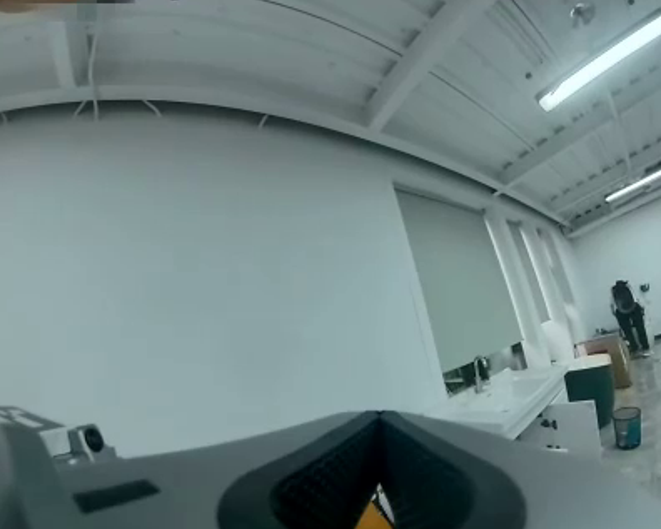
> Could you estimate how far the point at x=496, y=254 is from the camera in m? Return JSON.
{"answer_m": 2.5}
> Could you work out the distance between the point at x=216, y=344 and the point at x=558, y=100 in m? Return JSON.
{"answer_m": 2.5}
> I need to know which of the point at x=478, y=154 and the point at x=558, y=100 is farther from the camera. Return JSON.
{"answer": "point at x=478, y=154"}
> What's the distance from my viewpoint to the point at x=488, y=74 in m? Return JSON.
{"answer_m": 1.4}
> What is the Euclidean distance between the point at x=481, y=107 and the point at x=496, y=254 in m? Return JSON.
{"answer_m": 1.6}
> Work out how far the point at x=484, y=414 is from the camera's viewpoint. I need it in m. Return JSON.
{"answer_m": 0.9}
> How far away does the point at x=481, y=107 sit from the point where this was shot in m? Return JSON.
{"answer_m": 1.7}
